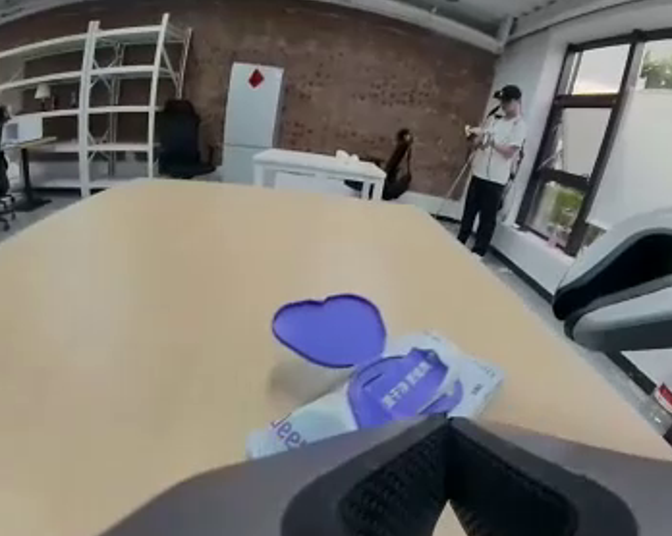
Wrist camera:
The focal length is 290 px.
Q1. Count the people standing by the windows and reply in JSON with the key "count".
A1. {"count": 1}

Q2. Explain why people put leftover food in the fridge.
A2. The cold slows the growth of bacteria, so the food stays safe to eat for longer.

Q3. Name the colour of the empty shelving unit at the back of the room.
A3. The shelving unit is white.

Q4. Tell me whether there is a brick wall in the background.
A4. Yes, there is.

Q5. Compared to the pack near (391, 390), how much farther from the lens is pixel (344, 322)? Tell me briefly.
A5. Roughly 7 cm farther from the camera.

